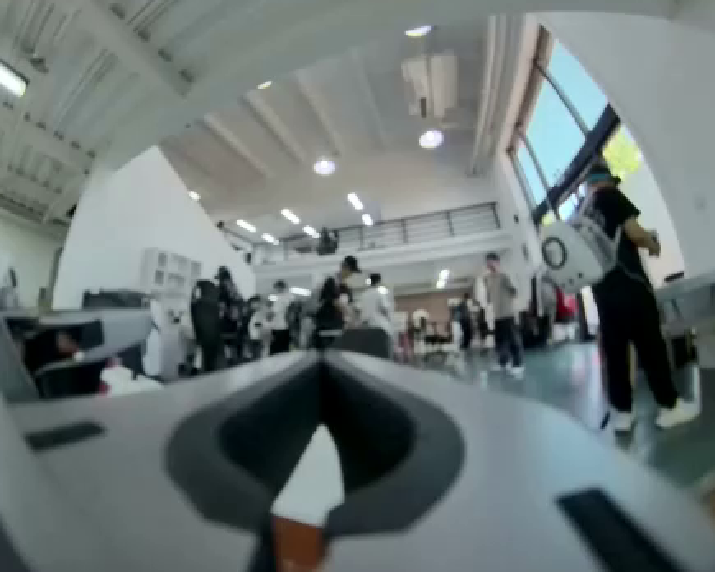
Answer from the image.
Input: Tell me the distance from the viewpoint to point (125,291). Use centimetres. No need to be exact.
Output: Point (125,291) sits about 171 cm away.
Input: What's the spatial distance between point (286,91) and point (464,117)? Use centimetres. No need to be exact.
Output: That's roughly 434 cm.
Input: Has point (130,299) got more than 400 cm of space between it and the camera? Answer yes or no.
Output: No
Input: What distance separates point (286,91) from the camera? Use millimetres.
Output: Around 4500 mm.
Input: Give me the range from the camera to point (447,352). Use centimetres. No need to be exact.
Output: Looks like 535 cm.
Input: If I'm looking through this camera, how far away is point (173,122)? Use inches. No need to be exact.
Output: It's 52 in away.
